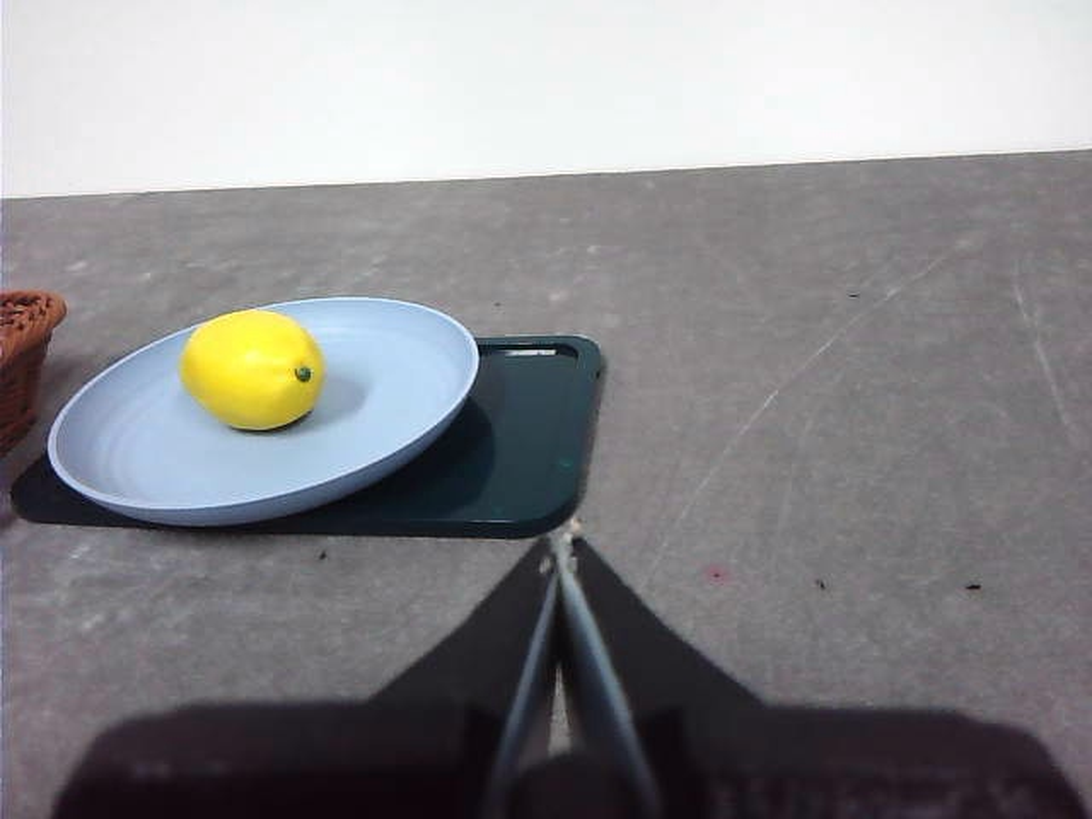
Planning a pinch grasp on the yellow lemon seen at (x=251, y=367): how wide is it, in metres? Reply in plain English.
The yellow lemon seen at (x=251, y=367) measures 0.066 m across.
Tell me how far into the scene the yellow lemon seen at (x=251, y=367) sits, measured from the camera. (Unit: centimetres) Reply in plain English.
From the viewpoint of this photo, the yellow lemon seen at (x=251, y=367) is 34.9 cm away.
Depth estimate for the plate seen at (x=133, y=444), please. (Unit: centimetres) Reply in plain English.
Looking through the camera, the plate seen at (x=133, y=444) is about 37.1 cm away.
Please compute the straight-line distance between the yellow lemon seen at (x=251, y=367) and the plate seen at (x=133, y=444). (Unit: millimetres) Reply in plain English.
Going straight from the yellow lemon seen at (x=251, y=367) to the plate seen at (x=133, y=444) covers 77 mm.
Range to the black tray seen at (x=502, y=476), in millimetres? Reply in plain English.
From the viewpoint of this photo, the black tray seen at (x=502, y=476) is 341 mm away.
